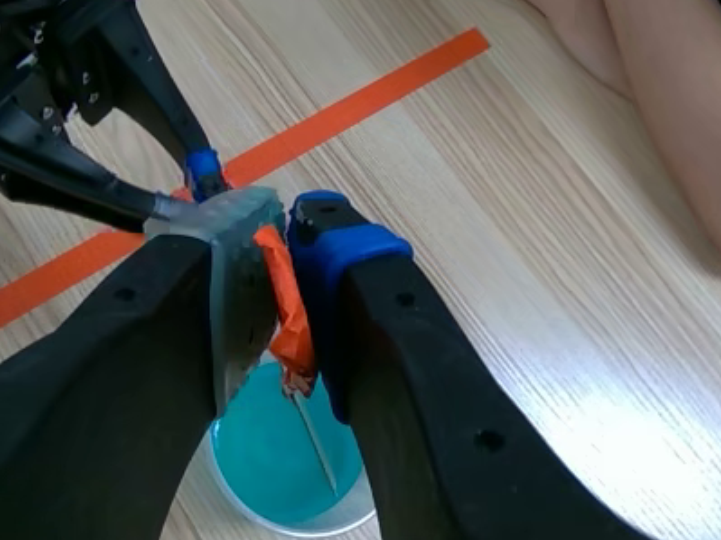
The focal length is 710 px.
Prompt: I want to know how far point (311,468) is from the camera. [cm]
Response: Approximately 38.2 centimeters.

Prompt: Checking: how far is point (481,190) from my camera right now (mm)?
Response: The depth is 465 millimeters.

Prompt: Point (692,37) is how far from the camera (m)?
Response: Point (692,37) sits about 0.434 meters away.

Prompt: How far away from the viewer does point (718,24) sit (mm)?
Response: Its depth is about 435 millimeters.

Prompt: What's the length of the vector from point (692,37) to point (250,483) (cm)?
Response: Best guess: 37.5 centimeters.

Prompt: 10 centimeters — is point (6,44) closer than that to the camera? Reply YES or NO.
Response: NO

